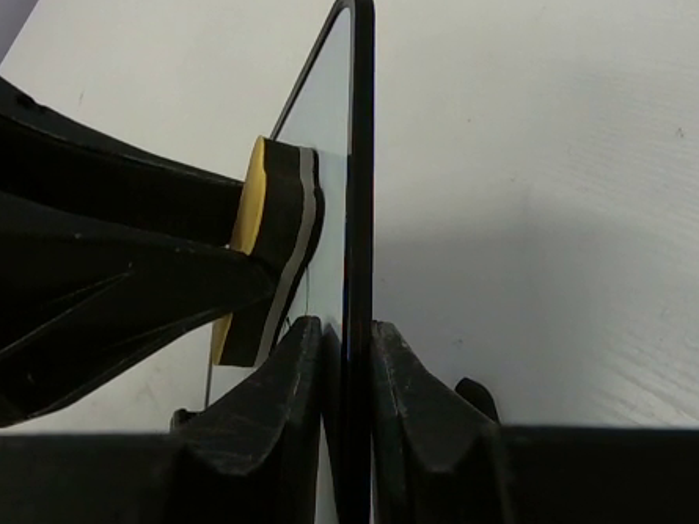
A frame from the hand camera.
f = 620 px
The camera sees the surface at (633, 8) at a depth of 0.291 meters.
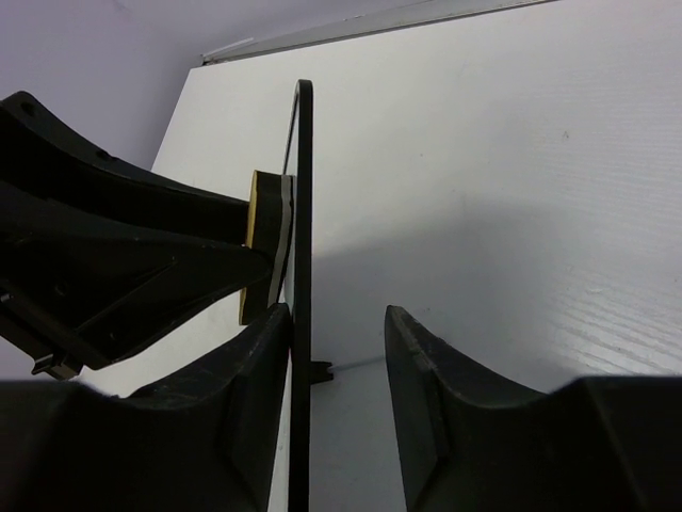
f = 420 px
The camera sees the surface at (405, 318) at a depth of 0.124 meters.
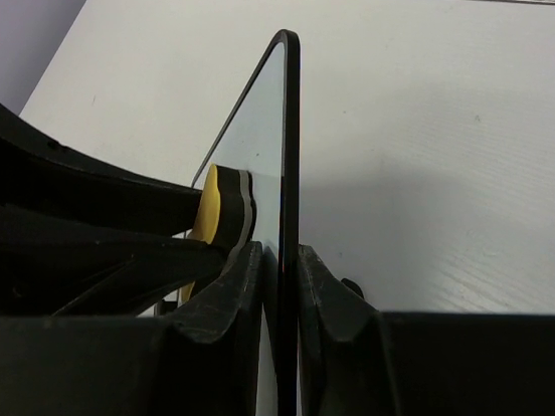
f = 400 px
The camera sees the surface at (166, 92) at a depth of 0.451 meters.
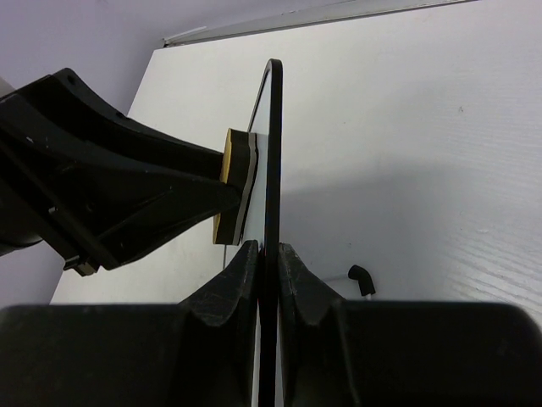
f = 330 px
The camera sees the surface at (67, 58) at a depth of 0.664 meters.
